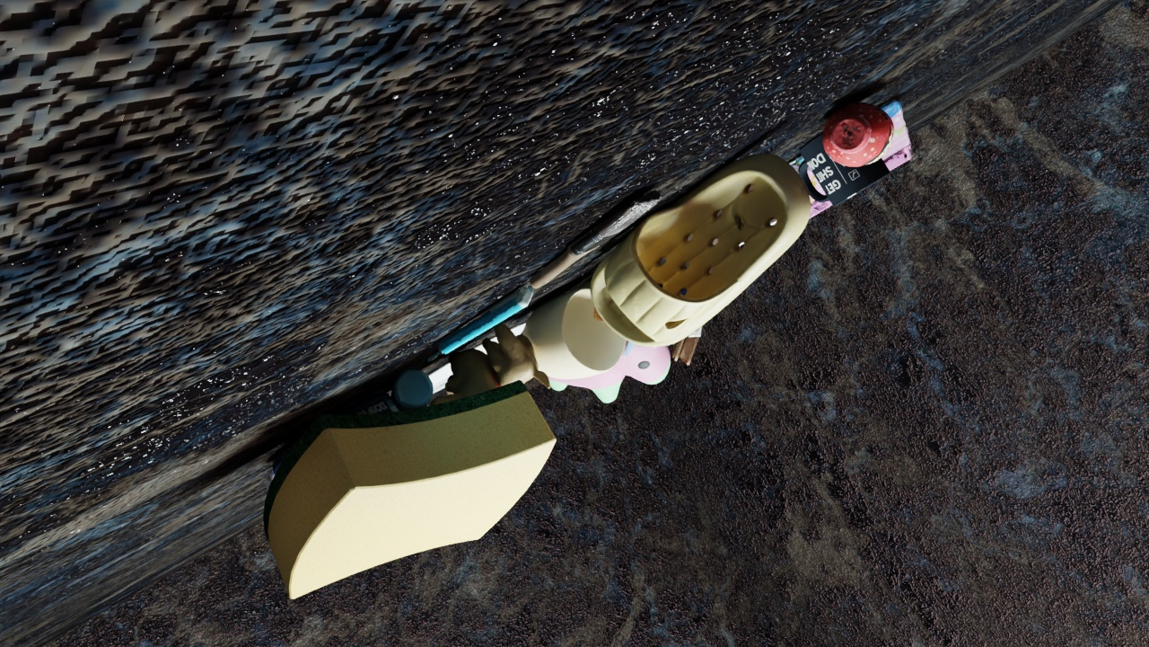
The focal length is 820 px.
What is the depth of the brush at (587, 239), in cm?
63.3
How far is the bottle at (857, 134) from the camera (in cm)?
78.4
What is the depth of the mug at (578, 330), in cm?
95.7
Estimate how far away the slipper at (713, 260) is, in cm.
74.2
